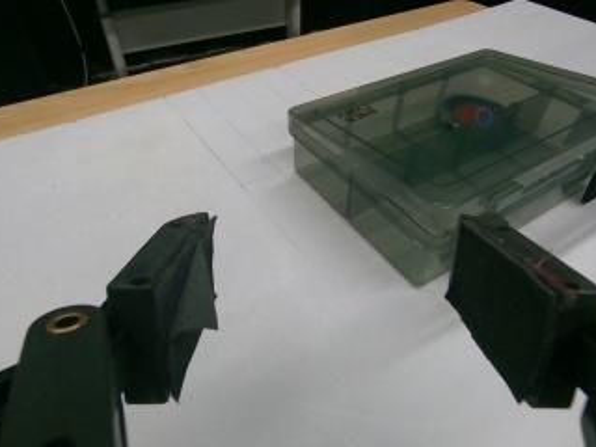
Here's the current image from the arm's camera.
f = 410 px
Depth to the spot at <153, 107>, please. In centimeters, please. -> Somewhere near 35.4 cm.
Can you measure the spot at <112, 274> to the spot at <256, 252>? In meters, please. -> Roughly 0.080 m.
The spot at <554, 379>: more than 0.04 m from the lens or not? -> yes
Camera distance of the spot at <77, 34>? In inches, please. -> 55.2 in or so.
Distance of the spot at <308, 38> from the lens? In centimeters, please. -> The depth is 52.1 cm.
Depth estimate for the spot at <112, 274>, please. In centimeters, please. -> That's 22.3 cm.
